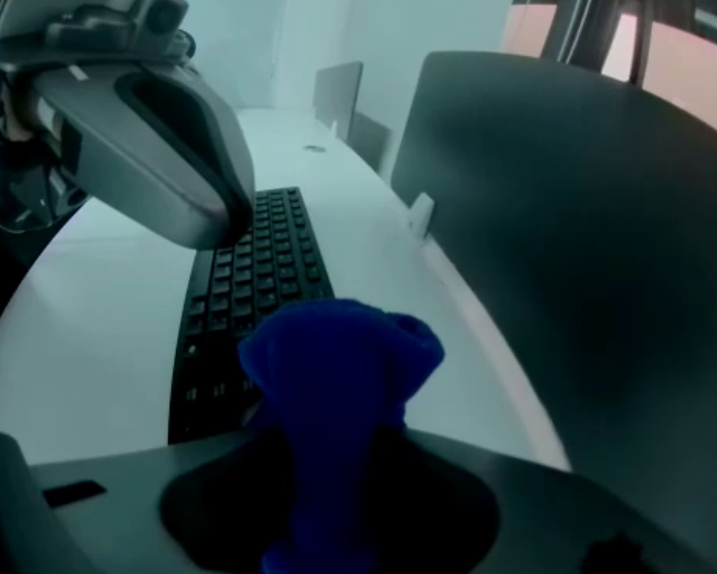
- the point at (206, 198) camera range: 2.9 inches
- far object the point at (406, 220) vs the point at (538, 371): The point at (406, 220)
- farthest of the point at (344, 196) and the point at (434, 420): The point at (344, 196)
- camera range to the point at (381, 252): 12.0 inches
